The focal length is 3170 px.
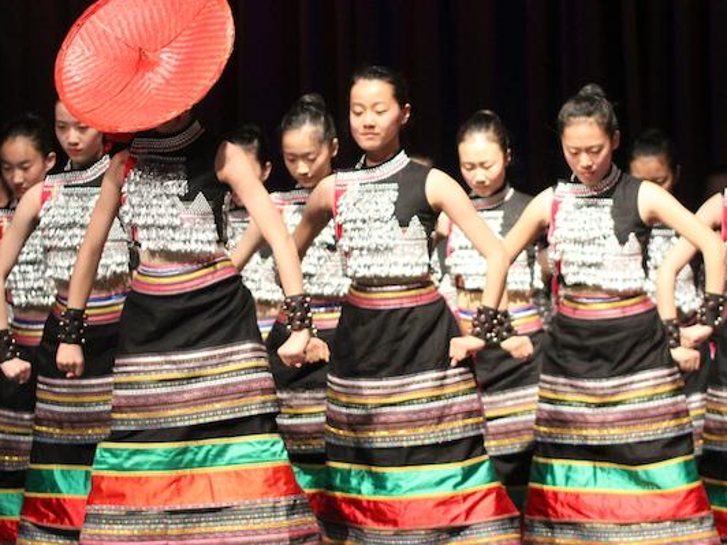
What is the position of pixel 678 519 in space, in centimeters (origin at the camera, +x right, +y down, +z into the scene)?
(101, 79, 1012)

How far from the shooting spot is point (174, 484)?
9.54m

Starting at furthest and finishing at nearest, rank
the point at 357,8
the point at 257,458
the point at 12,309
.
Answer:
the point at 357,8 → the point at 12,309 → the point at 257,458

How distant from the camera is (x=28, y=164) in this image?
1221 cm

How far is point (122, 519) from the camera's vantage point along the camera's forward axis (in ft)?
31.2

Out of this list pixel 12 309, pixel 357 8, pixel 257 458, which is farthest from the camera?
pixel 357 8

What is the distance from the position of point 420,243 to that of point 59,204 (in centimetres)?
156

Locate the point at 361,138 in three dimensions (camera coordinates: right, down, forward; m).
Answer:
(-0.01, -0.44, 10.35)

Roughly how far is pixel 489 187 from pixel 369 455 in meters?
2.61

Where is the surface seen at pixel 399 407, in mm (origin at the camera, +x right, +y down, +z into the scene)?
(115, 430, 10070)

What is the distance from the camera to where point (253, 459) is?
9.52 m

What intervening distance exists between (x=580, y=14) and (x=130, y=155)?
534 centimetres

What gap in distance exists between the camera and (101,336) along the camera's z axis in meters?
10.9

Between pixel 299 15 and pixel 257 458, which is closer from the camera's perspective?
pixel 257 458

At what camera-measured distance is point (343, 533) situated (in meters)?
10.2

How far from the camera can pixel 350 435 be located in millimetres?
10214

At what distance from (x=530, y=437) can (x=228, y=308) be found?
2.61 meters

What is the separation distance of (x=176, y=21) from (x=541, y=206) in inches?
59.4

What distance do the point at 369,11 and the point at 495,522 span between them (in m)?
5.54

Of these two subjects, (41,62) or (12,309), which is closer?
(12,309)

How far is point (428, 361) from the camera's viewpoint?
10.1m

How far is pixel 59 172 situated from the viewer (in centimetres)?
1137

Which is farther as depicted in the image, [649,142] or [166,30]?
[649,142]
